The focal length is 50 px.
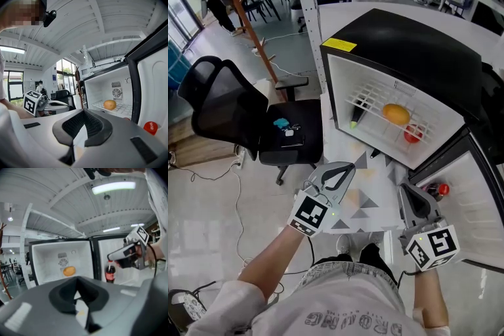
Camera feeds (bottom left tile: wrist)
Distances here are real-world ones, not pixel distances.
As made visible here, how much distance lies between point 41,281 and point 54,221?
100.2 cm

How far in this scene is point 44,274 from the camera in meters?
0.29

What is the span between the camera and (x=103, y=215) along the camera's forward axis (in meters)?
2.10

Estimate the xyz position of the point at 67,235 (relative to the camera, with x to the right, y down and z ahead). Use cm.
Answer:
(-57.4, -60.3, 162.7)

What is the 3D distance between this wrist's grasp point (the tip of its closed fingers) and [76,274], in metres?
0.27

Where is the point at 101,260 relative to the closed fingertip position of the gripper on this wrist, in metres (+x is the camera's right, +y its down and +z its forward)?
(0.122, 0.001, 0.210)

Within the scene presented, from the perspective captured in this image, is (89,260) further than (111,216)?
No

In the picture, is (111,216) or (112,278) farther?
(111,216)

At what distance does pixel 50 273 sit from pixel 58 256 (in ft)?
0.61

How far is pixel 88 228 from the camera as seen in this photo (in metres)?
3.40

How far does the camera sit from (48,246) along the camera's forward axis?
270mm

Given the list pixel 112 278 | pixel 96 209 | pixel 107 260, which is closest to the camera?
pixel 112 278

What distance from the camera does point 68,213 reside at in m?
1.71

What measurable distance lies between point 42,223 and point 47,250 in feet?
2.71

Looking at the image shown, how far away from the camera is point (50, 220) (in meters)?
0.71

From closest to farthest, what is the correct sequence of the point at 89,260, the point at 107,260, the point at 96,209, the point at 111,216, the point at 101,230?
the point at 107,260, the point at 89,260, the point at 96,209, the point at 111,216, the point at 101,230

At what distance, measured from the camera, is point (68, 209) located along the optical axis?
1.51m

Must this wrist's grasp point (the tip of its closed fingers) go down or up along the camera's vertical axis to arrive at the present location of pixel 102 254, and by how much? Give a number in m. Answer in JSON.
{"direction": "up", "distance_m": 0.040}

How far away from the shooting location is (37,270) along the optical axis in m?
0.21

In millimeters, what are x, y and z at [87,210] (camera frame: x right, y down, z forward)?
(183, -1740, 1738)

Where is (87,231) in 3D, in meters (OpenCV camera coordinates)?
(0.314, -1.695, 4.018)

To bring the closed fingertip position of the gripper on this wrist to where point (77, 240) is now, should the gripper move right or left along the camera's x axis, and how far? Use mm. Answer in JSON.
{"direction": "left", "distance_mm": 35}

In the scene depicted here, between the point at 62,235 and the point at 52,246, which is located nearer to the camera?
the point at 52,246

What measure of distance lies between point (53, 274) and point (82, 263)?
0.28 meters

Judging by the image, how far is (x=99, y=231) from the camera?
4.12 meters

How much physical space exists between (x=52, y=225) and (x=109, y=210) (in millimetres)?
2477

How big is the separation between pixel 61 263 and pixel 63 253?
0.11 m
